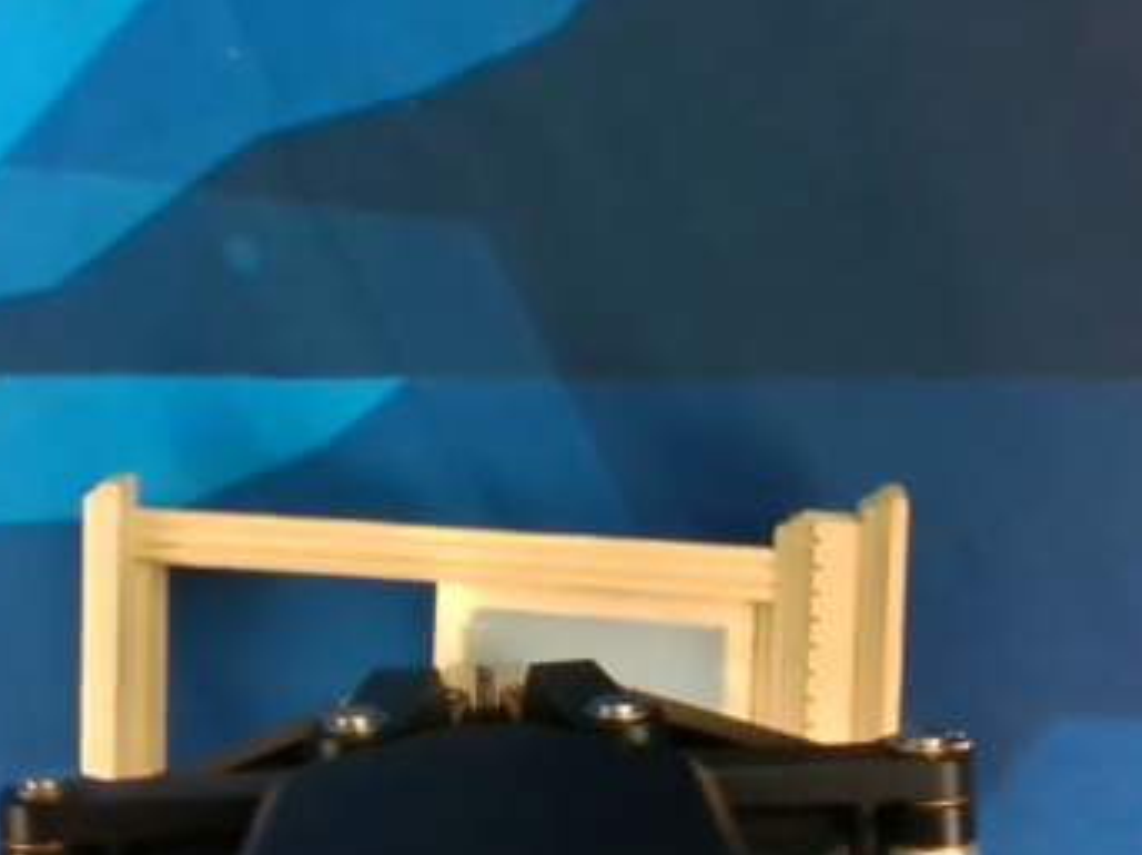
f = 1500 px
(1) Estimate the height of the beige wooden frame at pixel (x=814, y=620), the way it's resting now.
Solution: 1.1in
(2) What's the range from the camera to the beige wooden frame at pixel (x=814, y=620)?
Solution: 10.4in
